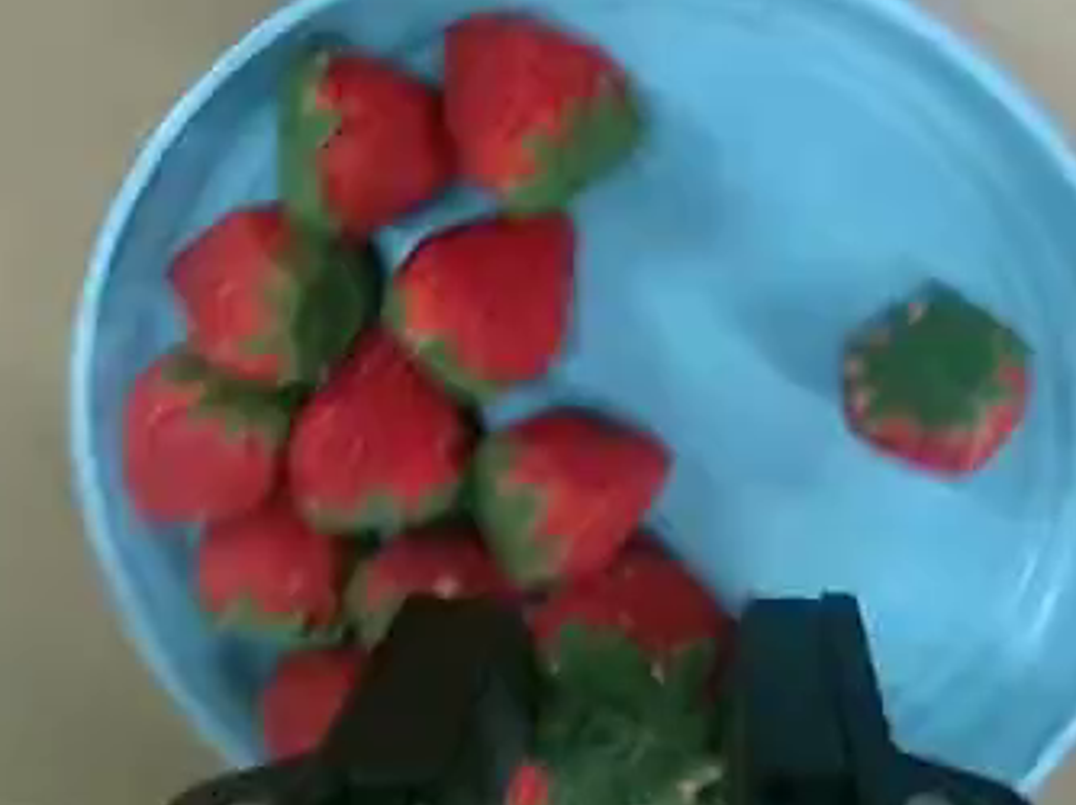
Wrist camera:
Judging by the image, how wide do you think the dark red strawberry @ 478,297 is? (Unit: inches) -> 1.2 in.
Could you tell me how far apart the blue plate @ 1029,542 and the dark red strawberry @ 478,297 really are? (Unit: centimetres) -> 11.5 cm.
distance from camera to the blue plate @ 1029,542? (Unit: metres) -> 0.240 m.
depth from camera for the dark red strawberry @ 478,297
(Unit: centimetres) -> 21.0 cm.
